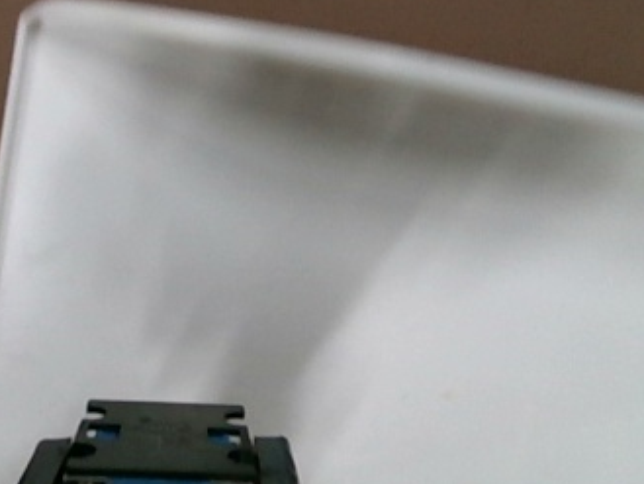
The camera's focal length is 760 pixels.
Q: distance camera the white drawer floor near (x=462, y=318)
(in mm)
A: 226 mm
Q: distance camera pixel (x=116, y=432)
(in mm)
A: 154 mm
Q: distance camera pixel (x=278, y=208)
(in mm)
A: 208 mm
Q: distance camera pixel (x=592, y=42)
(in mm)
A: 295 mm
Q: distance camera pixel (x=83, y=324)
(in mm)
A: 203 mm
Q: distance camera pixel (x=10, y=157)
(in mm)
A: 187 mm
